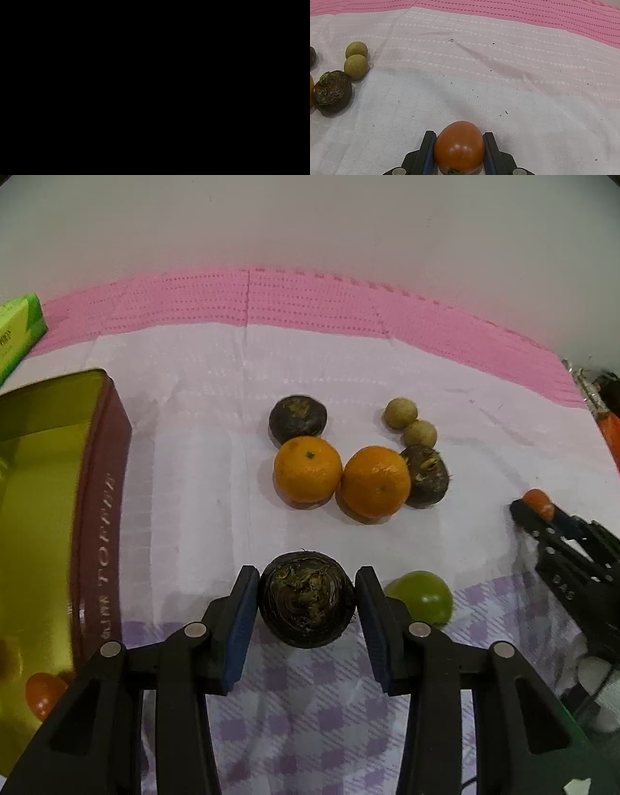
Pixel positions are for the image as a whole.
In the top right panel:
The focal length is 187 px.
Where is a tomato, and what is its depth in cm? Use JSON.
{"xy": [460, 148], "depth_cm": 9.5}
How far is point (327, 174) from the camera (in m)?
0.101
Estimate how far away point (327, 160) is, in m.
0.107
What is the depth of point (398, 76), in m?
0.159
